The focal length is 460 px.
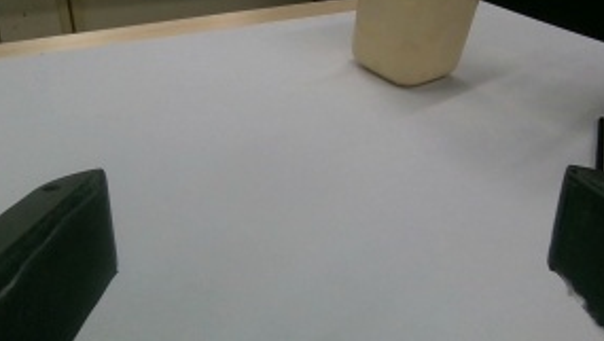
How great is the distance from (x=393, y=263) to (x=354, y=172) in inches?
3.05

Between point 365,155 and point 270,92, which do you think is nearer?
point 365,155

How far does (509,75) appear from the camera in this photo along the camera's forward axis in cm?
46.3

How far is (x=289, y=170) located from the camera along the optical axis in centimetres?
29.2

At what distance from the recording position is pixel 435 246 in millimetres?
251

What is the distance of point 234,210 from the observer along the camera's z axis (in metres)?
0.256

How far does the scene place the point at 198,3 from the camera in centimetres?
162.6

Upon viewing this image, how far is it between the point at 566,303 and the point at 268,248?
149mm

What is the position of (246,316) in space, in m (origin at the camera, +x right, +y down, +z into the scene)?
(-0.024, 0.064, 0.202)

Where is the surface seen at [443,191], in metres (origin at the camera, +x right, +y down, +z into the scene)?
(0.089, 0.013, 0.292)

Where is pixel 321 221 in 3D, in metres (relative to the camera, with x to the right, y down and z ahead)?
(0.010, 0.028, 0.257)

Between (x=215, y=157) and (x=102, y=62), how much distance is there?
6.74 inches

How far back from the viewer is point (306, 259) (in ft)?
0.764

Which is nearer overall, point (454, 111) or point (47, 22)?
point (454, 111)

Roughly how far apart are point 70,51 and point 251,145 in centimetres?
21.1

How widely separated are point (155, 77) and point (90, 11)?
49.52 inches

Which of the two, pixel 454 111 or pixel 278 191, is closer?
pixel 278 191

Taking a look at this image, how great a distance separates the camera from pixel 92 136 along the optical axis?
29.7cm

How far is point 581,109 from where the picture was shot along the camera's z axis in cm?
41.6

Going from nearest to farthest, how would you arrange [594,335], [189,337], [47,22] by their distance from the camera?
1. [189,337]
2. [594,335]
3. [47,22]

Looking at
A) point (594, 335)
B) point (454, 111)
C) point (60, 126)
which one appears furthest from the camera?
point (454, 111)

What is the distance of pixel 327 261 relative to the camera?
0.766 ft

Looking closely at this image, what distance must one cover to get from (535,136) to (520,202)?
9.7cm
